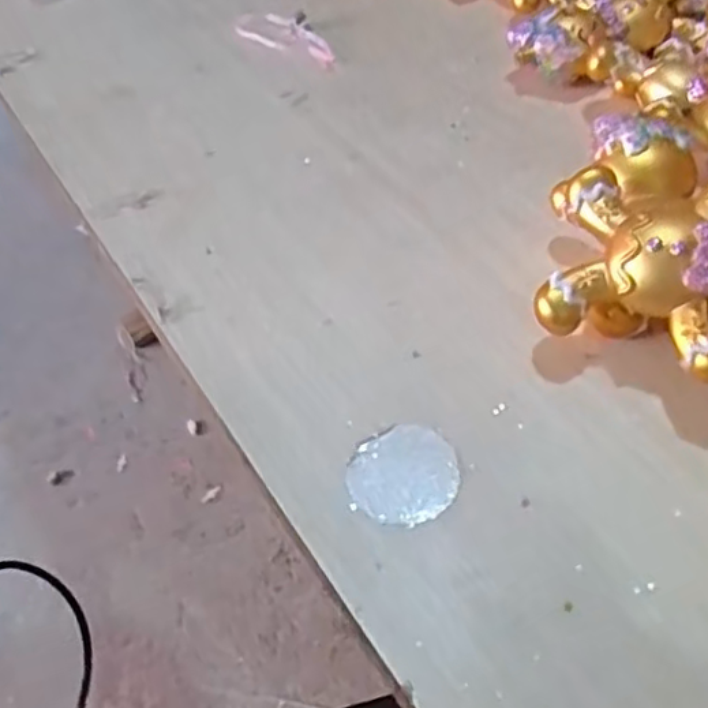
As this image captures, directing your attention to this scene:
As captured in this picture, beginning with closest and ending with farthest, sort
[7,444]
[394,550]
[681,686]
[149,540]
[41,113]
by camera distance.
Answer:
1. [681,686]
2. [394,550]
3. [41,113]
4. [149,540]
5. [7,444]

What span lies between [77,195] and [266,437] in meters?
0.20

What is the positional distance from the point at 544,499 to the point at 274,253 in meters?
0.19

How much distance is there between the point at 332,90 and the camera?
0.51 m

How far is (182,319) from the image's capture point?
38.8cm

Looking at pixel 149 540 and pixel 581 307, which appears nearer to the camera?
pixel 581 307

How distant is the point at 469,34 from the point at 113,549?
868 mm

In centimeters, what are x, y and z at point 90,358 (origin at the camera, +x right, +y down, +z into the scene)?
(-43.3, 0.7, 133.0)

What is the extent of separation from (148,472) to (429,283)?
0.89 metres

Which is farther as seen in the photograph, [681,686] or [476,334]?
[476,334]

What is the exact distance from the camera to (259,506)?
3.680 feet

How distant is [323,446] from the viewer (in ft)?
1.10

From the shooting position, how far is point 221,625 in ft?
3.43

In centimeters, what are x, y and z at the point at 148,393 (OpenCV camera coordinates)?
(-32.3, 6.2, 126.8)

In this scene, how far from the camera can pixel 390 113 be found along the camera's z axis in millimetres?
489

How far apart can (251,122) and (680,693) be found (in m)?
0.37

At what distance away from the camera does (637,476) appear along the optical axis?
316mm

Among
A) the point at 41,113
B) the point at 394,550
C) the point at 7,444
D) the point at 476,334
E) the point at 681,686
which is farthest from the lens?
the point at 7,444

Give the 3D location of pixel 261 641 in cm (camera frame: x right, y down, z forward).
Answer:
(-11.7, 36.2, 102.5)

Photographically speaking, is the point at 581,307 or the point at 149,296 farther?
the point at 149,296

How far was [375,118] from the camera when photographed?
0.49 metres

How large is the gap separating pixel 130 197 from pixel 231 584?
2.416 feet

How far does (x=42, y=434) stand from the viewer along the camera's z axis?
123.5 centimetres
